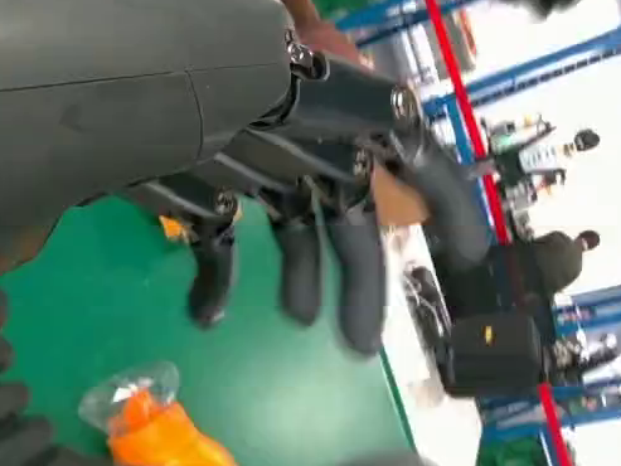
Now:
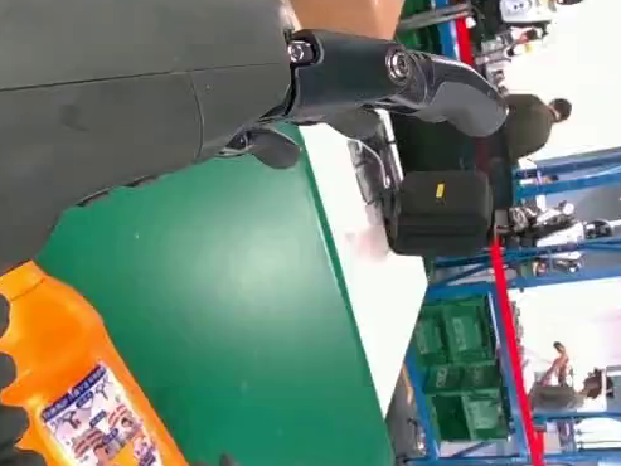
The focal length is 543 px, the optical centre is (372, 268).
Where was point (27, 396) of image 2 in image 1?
out of view
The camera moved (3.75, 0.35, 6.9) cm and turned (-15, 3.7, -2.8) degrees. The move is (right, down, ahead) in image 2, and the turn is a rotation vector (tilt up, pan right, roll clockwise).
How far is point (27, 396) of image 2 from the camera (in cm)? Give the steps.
Same point in image 1: out of view, so can't triangulate
Depth by eye ≈ 27.9 cm
